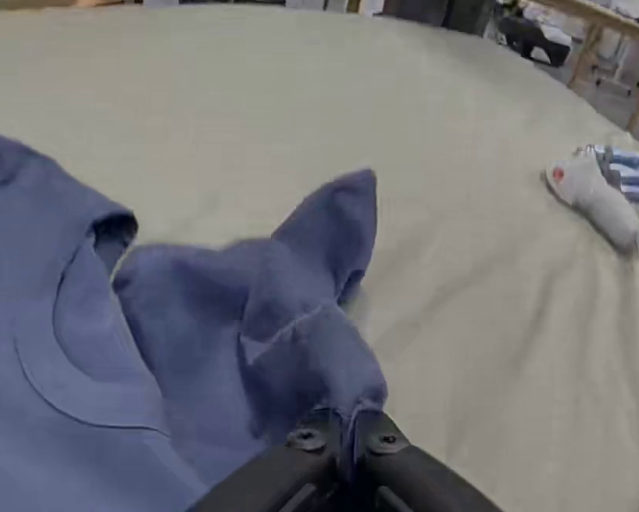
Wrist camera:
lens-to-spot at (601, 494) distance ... 17.6 cm
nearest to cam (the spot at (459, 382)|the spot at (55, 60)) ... the spot at (459, 382)
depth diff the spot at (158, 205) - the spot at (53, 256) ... 7.8 cm
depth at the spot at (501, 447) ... 19.8 cm
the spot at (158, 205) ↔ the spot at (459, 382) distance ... 23.0 cm
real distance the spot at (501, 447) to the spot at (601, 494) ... 6.2 cm
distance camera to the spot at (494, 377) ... 23.0 cm
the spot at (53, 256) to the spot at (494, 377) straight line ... 25.7 cm
